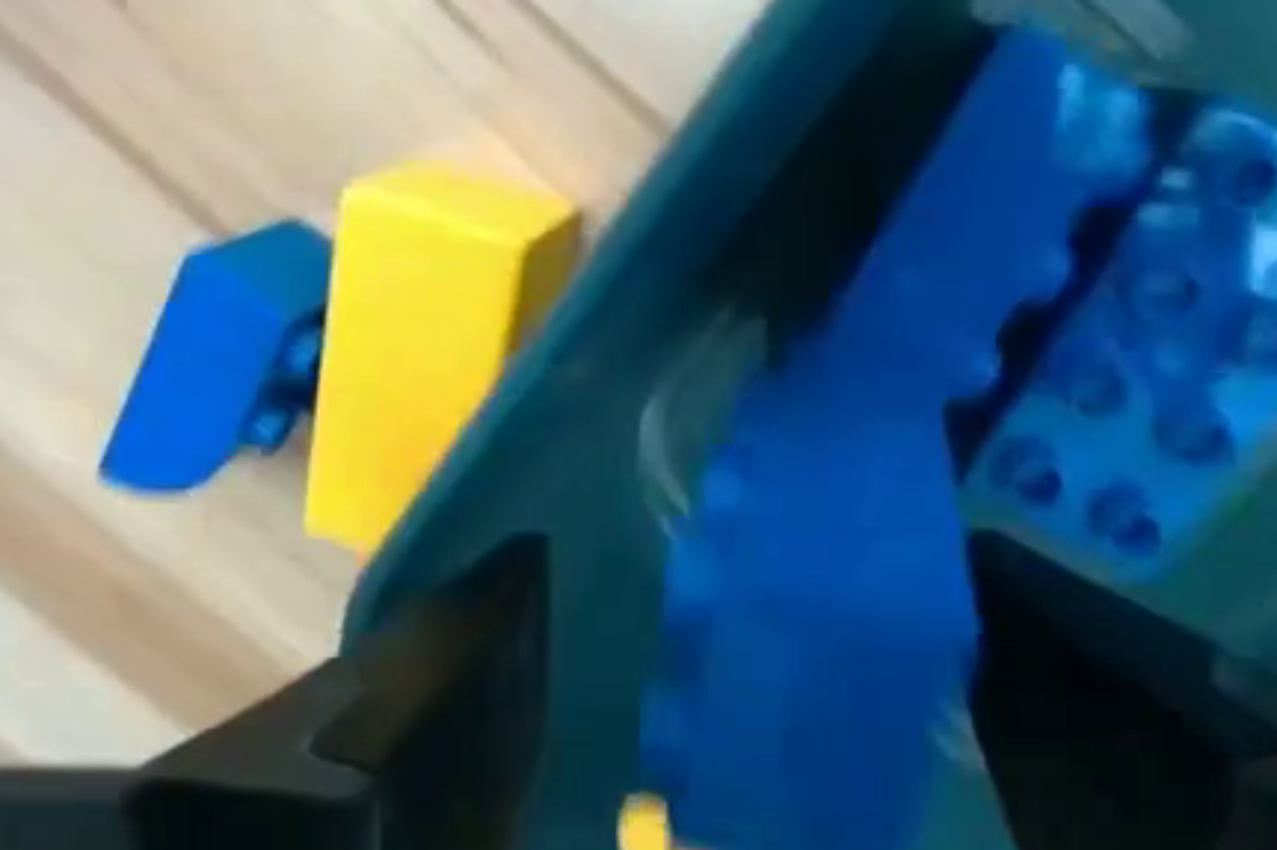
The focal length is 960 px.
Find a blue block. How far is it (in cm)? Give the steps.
Pixel: (220, 392)
Edge pixels: (182, 491), (293, 219)
Apparent span = sqrt((293 - 182)^2 + (491 - 219)^2) = 294 px
Actual span: about 5.1 cm
Distance from the camera = focal length * actual span / apparent span = 960 * 5.1 / 294 = 16.7 cm
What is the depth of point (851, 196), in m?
0.151
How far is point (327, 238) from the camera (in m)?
0.174
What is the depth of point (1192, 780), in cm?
6.4
